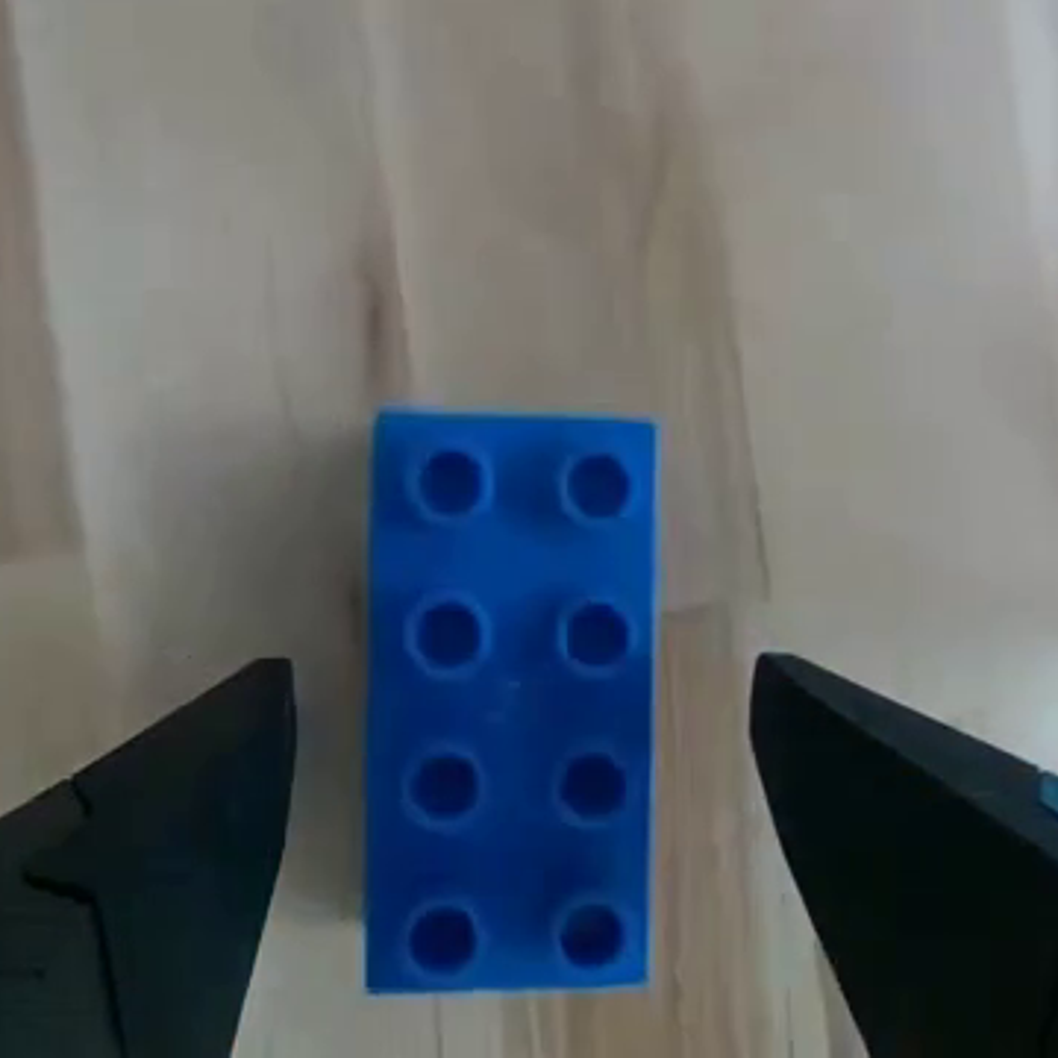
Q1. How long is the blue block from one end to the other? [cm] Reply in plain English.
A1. 6.1 cm, roughly.

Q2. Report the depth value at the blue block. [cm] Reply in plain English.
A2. Maybe 10.3 cm.

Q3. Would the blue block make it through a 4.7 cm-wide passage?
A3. yes

